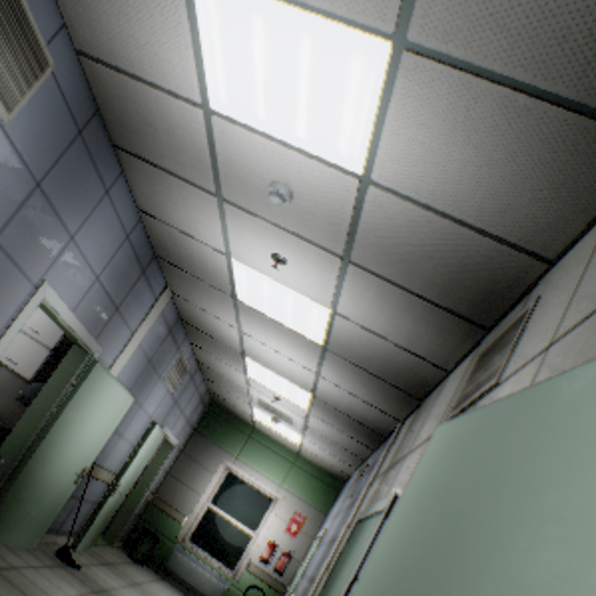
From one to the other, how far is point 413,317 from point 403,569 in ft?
10.2

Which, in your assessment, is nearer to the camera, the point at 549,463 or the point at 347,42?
the point at 549,463

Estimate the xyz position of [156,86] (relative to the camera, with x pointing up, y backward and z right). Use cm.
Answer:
(128, -370, -86)

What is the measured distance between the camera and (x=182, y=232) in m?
5.59

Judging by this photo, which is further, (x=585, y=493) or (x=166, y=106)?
(x=166, y=106)

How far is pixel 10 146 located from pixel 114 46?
89 cm

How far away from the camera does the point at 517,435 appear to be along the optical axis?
144cm

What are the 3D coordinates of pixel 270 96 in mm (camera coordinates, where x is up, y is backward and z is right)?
(1031, -3240, -161)

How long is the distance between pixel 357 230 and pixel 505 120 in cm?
143

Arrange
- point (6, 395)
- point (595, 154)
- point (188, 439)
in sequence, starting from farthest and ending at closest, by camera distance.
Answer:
1. point (188, 439)
2. point (6, 395)
3. point (595, 154)

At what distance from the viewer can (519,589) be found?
1.07 m

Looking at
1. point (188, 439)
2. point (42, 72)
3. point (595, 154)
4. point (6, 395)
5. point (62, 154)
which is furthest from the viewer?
point (188, 439)

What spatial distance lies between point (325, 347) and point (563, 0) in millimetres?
4435

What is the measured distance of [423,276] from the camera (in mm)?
4081

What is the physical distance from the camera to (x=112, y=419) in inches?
287

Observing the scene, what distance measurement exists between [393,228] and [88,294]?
10.1 ft

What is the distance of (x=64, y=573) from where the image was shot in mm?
7006

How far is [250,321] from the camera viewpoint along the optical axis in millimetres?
6833

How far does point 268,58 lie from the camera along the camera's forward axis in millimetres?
2992

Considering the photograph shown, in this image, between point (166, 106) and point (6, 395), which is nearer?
point (166, 106)

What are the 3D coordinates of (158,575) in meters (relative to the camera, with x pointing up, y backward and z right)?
(-5.15, -11.80, -2.67)

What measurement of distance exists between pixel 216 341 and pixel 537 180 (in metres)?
6.04

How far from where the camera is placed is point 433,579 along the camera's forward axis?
1419 millimetres
